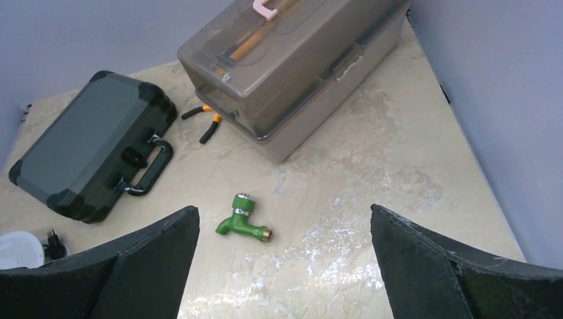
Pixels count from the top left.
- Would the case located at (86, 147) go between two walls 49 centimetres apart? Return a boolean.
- True
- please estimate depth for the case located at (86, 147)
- 586 millimetres.
